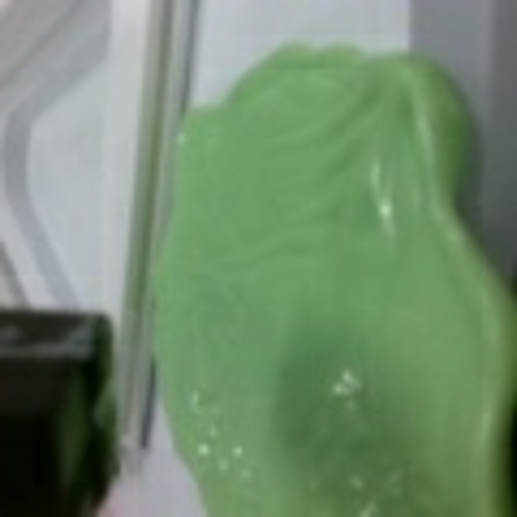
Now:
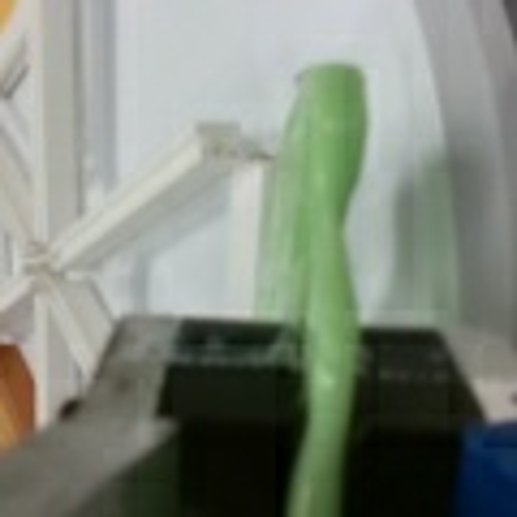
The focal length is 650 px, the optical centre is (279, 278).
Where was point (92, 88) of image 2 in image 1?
out of view
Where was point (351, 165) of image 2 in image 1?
moved
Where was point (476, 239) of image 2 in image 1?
out of view
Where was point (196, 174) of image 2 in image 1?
out of view
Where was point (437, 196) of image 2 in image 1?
out of view
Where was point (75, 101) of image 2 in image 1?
out of view
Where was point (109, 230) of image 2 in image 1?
out of view
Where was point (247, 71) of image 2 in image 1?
out of view
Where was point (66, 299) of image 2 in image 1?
out of view
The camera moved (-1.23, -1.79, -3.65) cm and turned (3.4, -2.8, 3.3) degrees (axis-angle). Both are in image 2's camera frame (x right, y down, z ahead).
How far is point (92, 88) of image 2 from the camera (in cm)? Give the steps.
Match in image 1: out of view, so can't triangulate
Depth by eye: about 18.1 cm
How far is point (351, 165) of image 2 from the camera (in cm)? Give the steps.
Match in image 1: it moved, so can't triangulate
Depth by eye: about 6.2 cm
